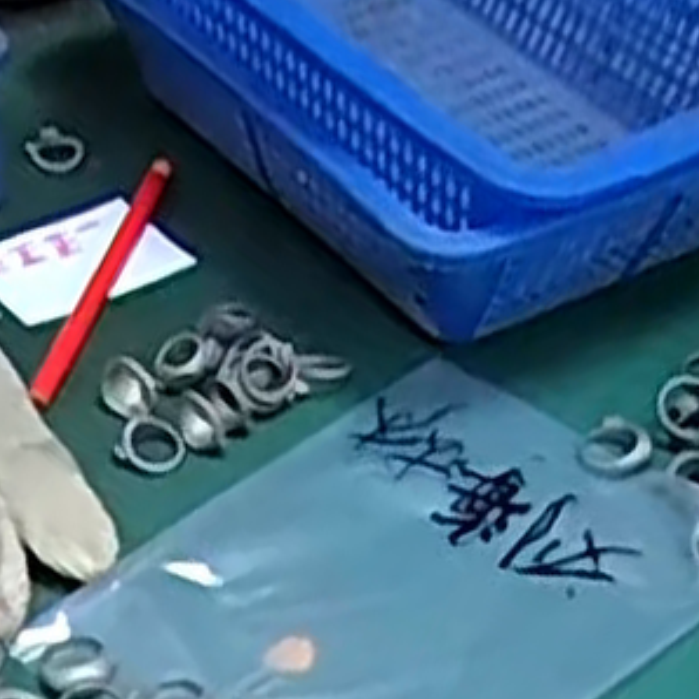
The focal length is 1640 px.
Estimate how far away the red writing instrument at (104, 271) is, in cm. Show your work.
Opposite edges: (168, 159), (36, 408)
True span ≈ 10.9 cm
Apparent span = √((168 − 36)² + (408 − 159)²) = 282 px
Depth = focal length × true span / apparent span = 1640 × 10.9 / 282 = 63.4 cm
